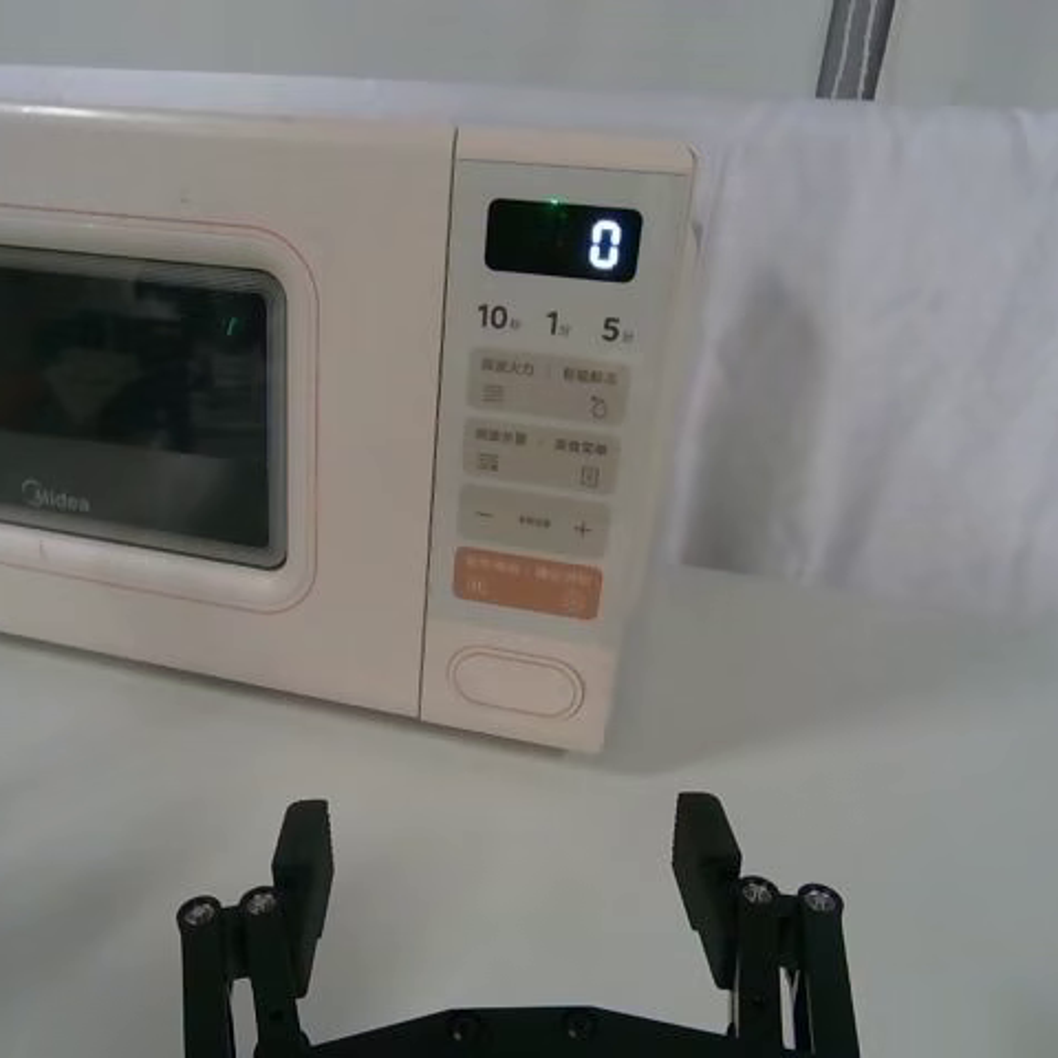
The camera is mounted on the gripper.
Tip to tip, the pill-shaped button measures about 2.2 inches.
